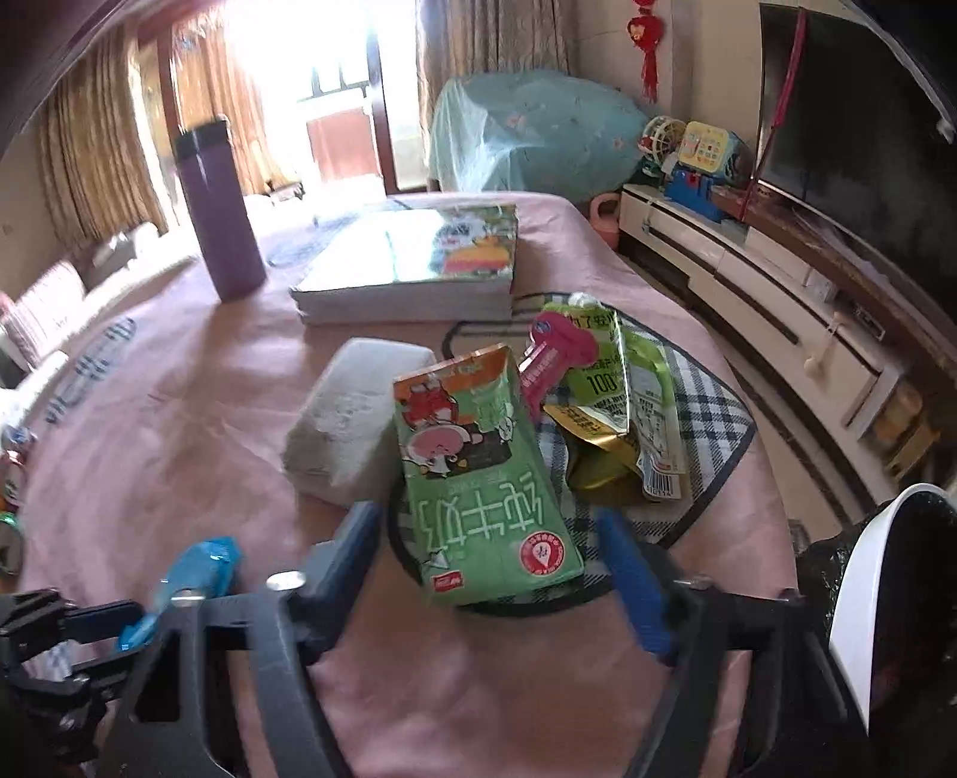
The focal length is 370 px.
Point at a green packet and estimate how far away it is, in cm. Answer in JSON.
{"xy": [490, 530], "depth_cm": 10.4}
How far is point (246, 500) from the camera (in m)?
0.15
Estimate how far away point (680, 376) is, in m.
0.18
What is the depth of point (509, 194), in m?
0.42
